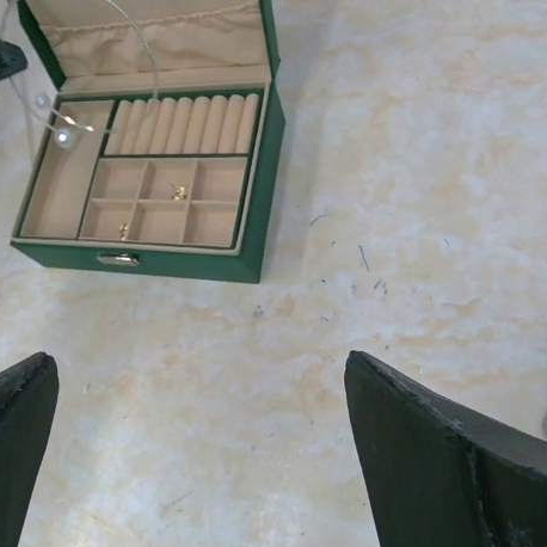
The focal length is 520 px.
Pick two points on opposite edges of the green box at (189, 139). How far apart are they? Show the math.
Actual size ≈ 23.3 cm
Edge pixels: (45, 135), (280, 142)
Size in pixels = √((280 − 45)² + (142 − 135)²) = 235 px
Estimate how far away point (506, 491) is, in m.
0.069
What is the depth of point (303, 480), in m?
0.394
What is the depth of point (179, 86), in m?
0.482
